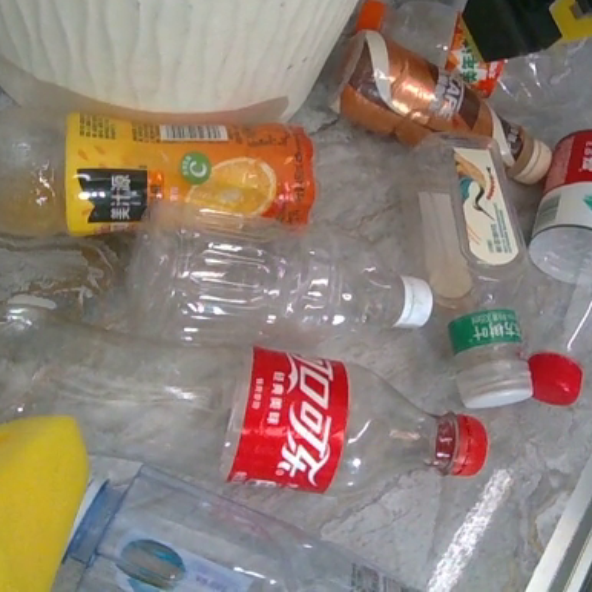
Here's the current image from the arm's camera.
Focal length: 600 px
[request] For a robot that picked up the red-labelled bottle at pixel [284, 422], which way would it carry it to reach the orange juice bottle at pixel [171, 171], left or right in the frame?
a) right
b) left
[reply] b
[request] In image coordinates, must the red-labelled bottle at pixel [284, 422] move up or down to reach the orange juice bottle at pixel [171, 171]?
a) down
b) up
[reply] b
